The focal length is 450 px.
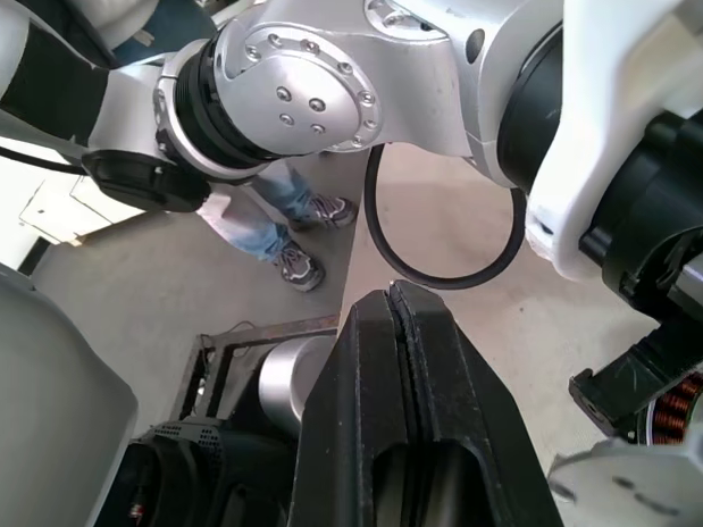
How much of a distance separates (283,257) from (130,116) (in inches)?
41.44

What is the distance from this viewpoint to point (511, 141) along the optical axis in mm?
121

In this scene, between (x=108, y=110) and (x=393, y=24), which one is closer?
(x=393, y=24)

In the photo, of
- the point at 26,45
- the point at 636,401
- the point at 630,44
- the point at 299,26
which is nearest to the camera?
the point at 630,44

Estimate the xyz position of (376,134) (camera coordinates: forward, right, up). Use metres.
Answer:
(0.173, 0.010, 0.050)

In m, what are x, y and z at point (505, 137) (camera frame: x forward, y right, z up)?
(0.122, 0.042, 0.034)

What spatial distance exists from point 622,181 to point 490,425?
66 millimetres

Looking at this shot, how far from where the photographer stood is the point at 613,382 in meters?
0.122

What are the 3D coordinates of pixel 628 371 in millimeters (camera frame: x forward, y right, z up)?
(119, 74, -29)

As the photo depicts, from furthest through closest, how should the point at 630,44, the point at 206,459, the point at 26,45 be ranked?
the point at 206,459
the point at 26,45
the point at 630,44

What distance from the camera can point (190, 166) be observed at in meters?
0.244

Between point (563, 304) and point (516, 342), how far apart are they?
2.7 centimetres

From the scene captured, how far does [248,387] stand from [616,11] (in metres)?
0.361

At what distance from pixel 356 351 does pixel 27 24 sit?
238mm

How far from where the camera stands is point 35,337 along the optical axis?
0.202m

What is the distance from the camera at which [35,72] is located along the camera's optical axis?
0.211 m

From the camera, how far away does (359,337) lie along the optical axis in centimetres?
7.2

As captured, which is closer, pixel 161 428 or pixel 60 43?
pixel 60 43

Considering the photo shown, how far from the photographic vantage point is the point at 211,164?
0.233 metres

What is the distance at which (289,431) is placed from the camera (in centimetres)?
36.6

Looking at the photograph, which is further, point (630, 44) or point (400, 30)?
point (400, 30)

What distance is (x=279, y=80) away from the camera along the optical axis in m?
0.166

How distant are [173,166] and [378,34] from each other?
15.6 centimetres
